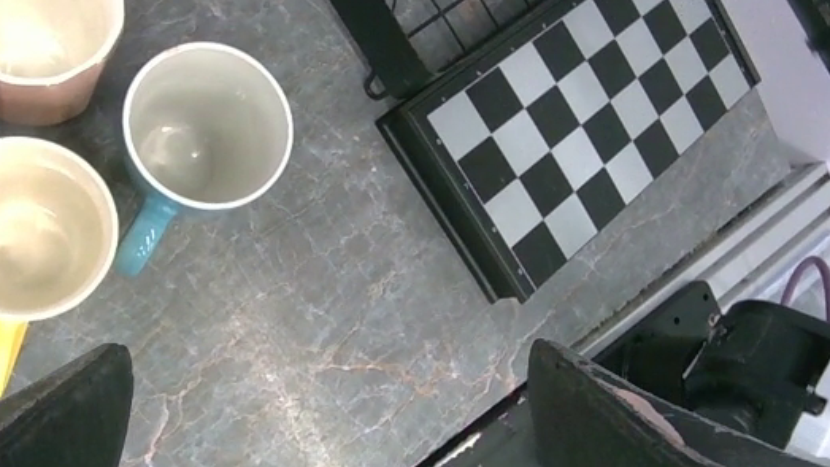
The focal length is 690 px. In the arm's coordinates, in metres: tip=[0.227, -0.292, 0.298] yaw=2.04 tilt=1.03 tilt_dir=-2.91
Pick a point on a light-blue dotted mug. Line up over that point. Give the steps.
Light-blue dotted mug: at (205, 102)
Where the gripper would land: (157, 348)
Error right in the image ≈ 0.017 m
Error up in the image ≈ 0.139 m
Image right, in the arm's axes = (cos(yaw), sin(yaw)) = (cos(2.04), sin(2.04)) = (-0.452, 0.892)
Image up, in the arm's axes = (-sin(yaw), cos(yaw)) = (-0.892, -0.452)
Move = error right × image right + error up × image up = 0.017 × (-0.452, 0.892) + 0.139 × (-0.892, -0.452) = (-0.132, -0.048) m
Target = tip + move = (0.227, -0.292) + (-0.132, -0.048) = (0.095, -0.340) m
Length of the move = √((-0.132)² + (-0.048)²) = 0.140 m
Lined up before the move (within 0.02 m)? 0.140 ≥ 0.02, so no
